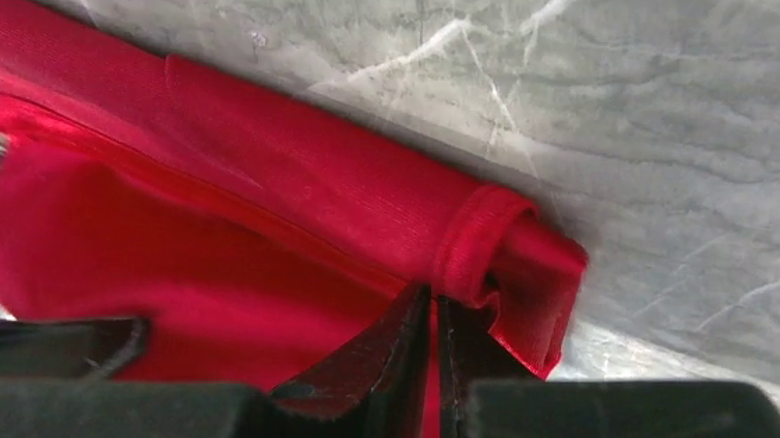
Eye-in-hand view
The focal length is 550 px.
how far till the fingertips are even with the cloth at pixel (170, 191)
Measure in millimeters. 26 mm
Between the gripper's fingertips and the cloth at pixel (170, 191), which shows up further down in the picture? the gripper's fingertips
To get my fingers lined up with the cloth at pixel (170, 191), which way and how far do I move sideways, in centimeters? left by 7.6 cm
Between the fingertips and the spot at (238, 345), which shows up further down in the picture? the spot at (238, 345)
